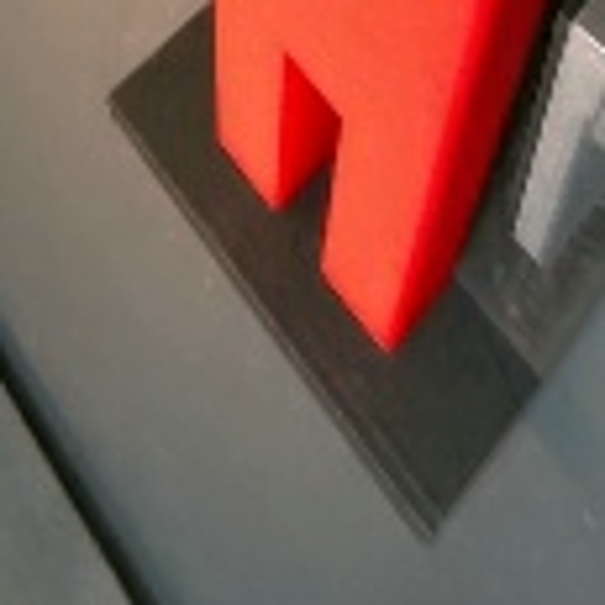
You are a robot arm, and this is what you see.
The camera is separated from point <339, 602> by 253 mm.
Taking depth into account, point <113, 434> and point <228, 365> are 60 mm apart.
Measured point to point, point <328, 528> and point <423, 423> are 66 mm apart.
